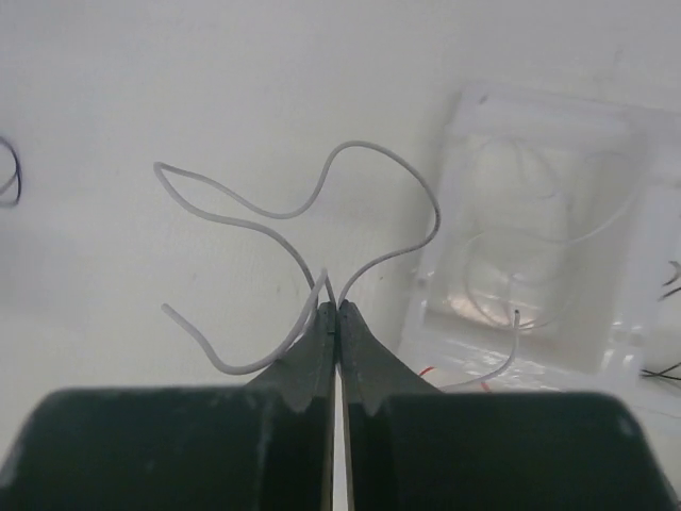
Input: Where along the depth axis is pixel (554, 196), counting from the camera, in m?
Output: 0.304 m
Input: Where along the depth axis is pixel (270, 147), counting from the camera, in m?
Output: 0.347 m
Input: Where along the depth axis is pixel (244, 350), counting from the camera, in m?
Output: 0.348 m
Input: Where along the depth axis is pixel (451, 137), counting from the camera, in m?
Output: 0.321 m
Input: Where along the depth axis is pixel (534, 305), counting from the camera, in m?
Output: 0.305 m
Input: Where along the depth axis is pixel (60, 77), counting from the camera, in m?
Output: 0.383 m
